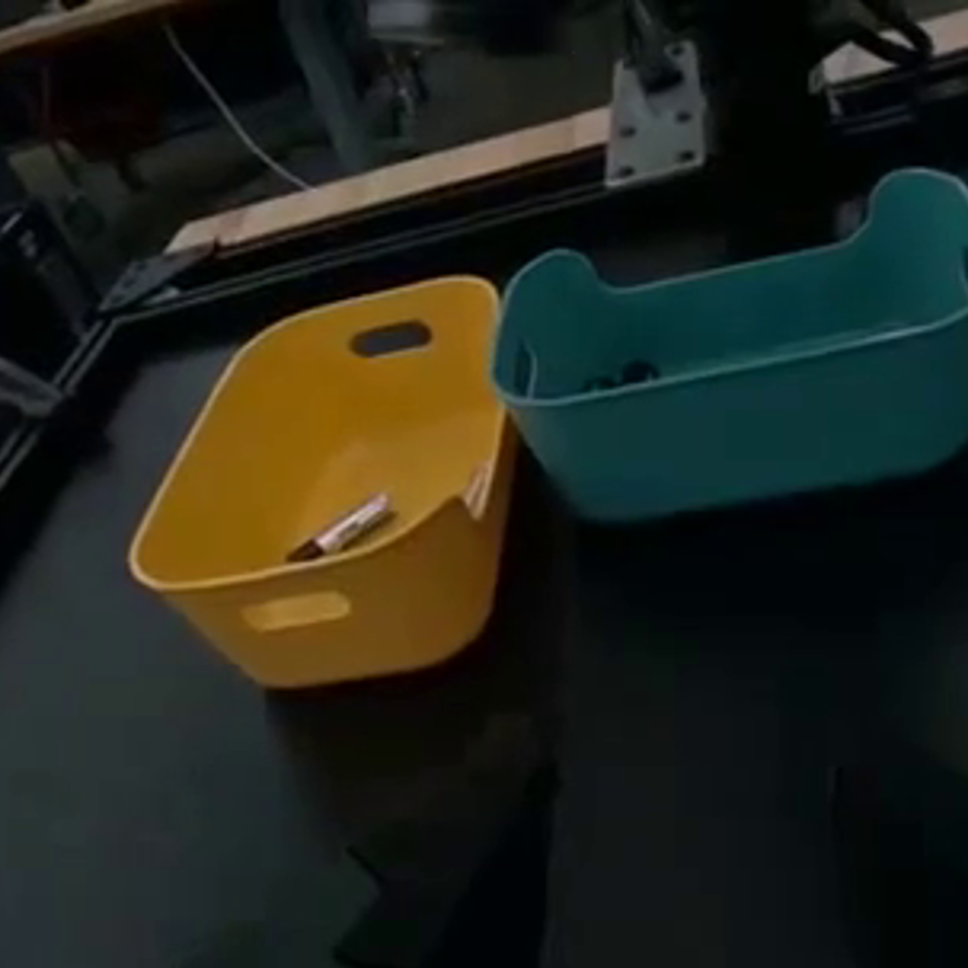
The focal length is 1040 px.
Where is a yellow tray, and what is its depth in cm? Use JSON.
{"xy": [349, 416], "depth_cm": 41.4}
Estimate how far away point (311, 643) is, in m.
0.31
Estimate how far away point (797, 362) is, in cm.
28.8
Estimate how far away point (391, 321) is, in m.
0.40
